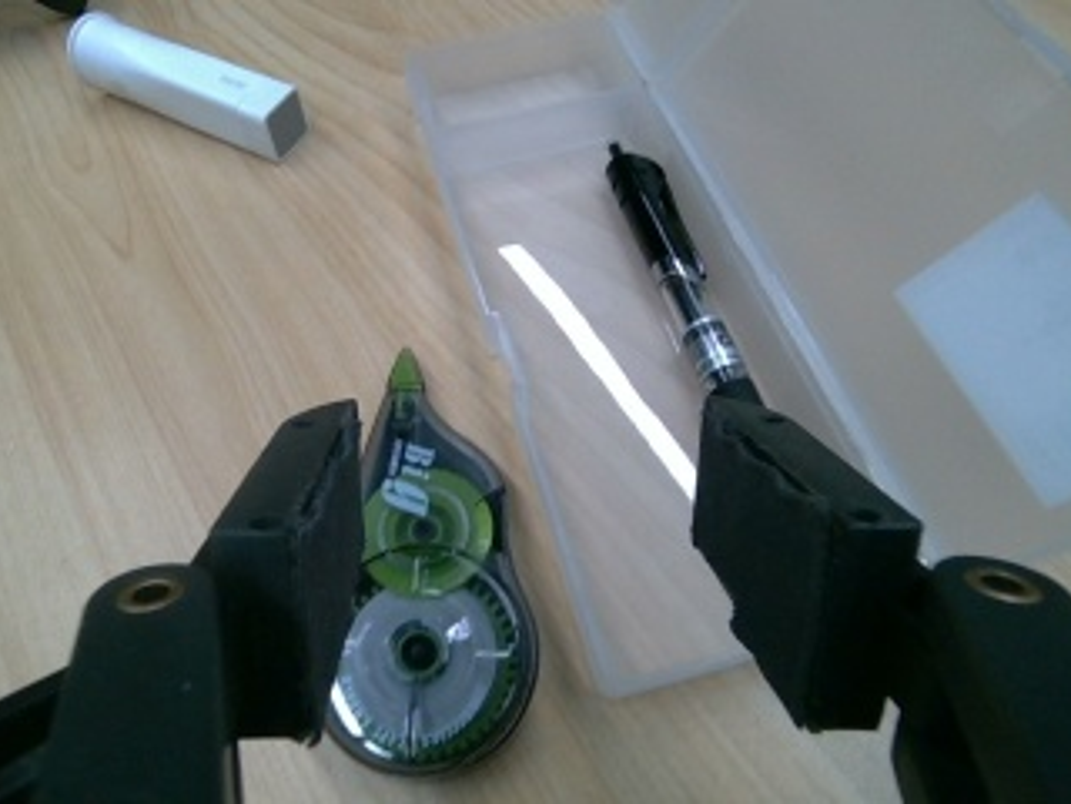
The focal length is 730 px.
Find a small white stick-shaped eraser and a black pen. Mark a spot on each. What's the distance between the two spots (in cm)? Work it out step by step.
Small white stick-shaped eraser: at (182, 85), depth ≈ 24.3 cm
Black pen: at (671, 279), depth ≈ 20.3 cm
Gap in the image plane ≈ 16.9 cm
Depth gap = 24.3 − 20.3 = 4.0 cm
Distance = √(gap in the image plane² + depth gap²) = √(16.9² + 4.0²) = 17.4 cm
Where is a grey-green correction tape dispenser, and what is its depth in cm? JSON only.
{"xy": [423, 638], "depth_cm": 15.4}
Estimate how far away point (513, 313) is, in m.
0.212
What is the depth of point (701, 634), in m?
0.164
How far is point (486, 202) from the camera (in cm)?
23.5
